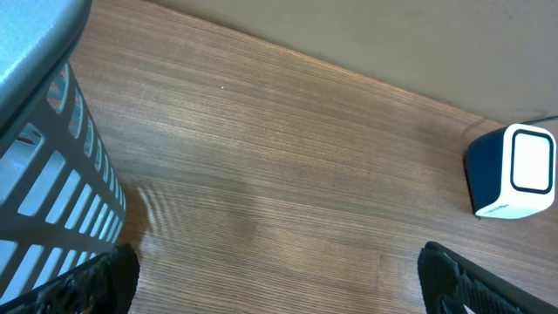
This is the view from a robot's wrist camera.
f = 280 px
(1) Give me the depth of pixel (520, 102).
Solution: 0.463 m
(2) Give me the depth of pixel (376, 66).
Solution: 0.456 m
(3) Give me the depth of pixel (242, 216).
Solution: 0.339 m
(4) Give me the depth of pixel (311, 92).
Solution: 0.433 m
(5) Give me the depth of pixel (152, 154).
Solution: 0.341 m
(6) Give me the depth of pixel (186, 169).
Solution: 0.344 m
